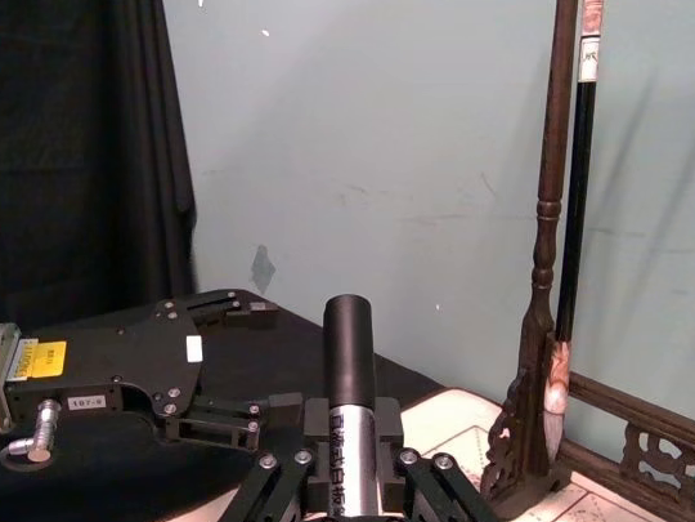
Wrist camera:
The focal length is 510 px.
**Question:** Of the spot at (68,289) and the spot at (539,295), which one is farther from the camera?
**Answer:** the spot at (68,289)

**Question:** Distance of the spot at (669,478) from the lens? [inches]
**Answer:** 10.9 inches

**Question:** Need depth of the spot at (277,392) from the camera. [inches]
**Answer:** 20.0 inches

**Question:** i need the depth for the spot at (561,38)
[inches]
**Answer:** 10.5 inches

